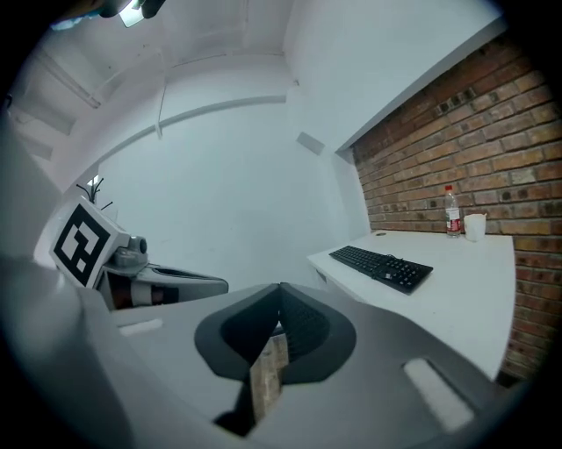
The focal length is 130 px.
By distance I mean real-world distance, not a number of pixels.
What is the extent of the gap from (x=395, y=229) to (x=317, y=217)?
0.561 meters

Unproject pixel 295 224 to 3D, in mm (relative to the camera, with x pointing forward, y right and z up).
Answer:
(1004, 117, -26)

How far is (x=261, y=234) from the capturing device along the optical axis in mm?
968

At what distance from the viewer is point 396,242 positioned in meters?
0.541

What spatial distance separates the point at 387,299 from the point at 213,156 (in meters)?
1.253

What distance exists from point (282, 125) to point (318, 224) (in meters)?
0.905

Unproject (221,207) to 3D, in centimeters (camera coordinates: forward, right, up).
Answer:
(92.8, -42.9, 10.4)

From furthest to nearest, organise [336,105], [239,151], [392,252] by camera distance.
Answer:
[239,151]
[336,105]
[392,252]

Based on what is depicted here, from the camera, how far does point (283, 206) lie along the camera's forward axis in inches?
39.16

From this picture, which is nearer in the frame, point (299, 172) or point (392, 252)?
point (392, 252)

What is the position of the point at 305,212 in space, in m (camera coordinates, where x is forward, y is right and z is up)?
(1.016, 0.193, 0.069)

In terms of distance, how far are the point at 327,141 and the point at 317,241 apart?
79.7 cm

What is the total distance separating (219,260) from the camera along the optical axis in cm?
91.9

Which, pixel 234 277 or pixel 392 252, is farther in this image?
pixel 234 277

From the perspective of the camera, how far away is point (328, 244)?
1.033m

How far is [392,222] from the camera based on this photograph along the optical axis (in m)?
0.715

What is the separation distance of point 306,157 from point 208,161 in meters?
0.785

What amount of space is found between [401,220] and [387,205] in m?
0.135

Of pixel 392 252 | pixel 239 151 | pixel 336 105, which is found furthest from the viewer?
pixel 239 151

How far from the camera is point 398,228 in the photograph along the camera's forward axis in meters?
0.673

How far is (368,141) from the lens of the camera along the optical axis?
729 millimetres

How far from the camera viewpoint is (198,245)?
0.897 m
